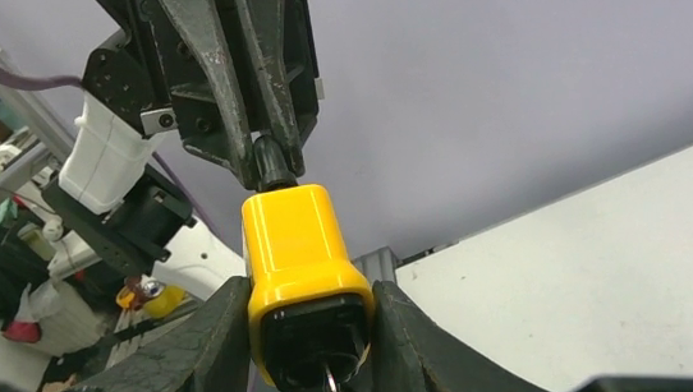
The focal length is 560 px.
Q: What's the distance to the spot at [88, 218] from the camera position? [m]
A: From the lens, the spot at [88, 218] is about 0.50 meters away.
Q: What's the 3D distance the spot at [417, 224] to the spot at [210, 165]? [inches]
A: The straight-line distance between the spot at [417, 224] and the spot at [210, 165] is 13 inches.
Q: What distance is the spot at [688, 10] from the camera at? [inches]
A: The spot at [688, 10] lies at roughly 27 inches from the camera.
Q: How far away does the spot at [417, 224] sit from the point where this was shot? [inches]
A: Relative to the camera, the spot at [417, 224] sits at a depth of 34 inches.
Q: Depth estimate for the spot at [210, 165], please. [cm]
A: Looking through the camera, the spot at [210, 165] is about 77 centimeters away.
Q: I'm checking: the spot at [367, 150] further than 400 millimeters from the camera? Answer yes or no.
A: yes
